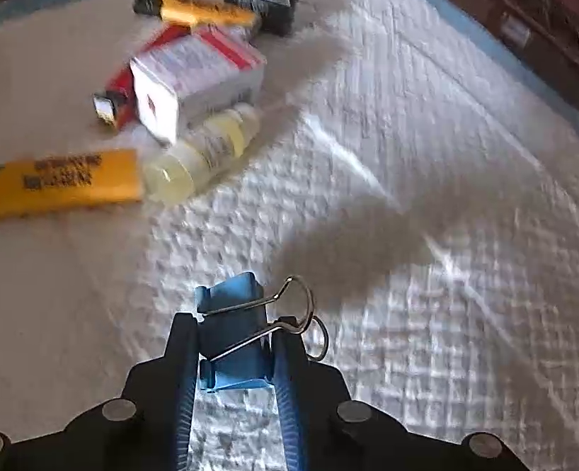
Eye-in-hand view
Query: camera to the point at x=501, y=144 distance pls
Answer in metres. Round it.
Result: It's roughly 0.24 m from the lens.
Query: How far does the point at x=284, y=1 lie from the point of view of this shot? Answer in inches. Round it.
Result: About 9 in.
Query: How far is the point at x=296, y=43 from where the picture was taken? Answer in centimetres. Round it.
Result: Looks like 25 cm.
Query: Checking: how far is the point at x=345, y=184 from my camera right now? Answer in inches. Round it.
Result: The point at x=345, y=184 sits about 8 in away.
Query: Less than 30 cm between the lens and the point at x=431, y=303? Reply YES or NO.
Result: YES
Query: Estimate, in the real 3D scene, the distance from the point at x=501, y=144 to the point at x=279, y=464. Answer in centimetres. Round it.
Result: I'd say 22 cm.
